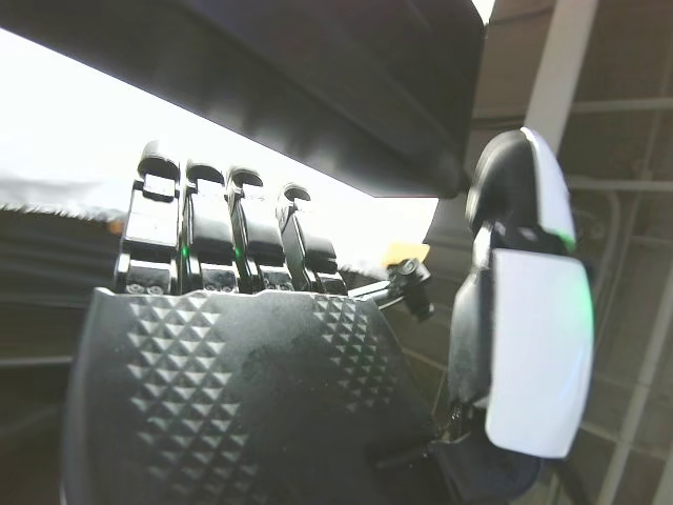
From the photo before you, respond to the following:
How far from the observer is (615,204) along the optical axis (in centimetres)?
185.9

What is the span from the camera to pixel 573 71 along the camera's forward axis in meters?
1.631

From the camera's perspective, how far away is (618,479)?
1.866 m
